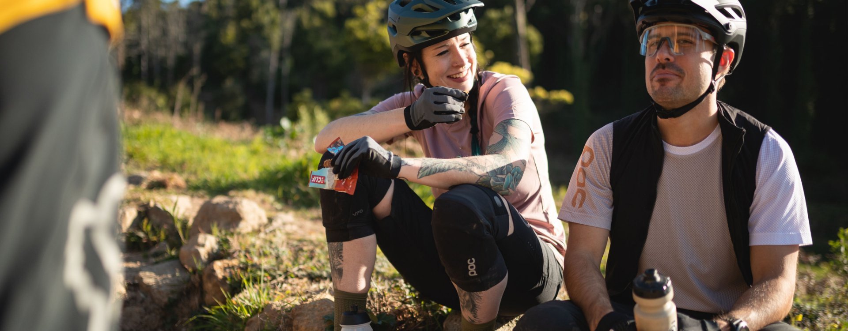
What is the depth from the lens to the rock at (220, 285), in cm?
394.3
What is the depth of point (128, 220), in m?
5.090
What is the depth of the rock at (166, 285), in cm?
421.5
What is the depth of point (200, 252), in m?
4.230
